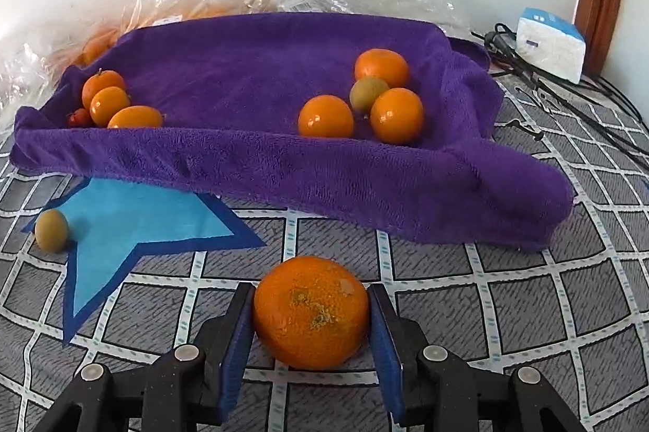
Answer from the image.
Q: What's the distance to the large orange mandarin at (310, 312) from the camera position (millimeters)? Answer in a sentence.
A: In this image, the depth of the large orange mandarin at (310, 312) is roughly 96 mm.
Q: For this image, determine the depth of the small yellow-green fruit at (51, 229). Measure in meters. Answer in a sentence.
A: The camera sees the small yellow-green fruit at (51, 229) at a depth of 0.139 m.
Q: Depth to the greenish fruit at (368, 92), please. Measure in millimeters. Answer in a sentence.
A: Measured from the camera, the greenish fruit at (368, 92) is 189 mm away.
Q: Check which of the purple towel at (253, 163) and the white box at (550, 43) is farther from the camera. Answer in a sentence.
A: For the purple towel at (253, 163) versus the white box at (550, 43), the deeper object is the white box.
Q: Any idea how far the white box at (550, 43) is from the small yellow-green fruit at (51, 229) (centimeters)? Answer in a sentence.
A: The white box at (550, 43) and the small yellow-green fruit at (51, 229) are 47.7 cm apart.
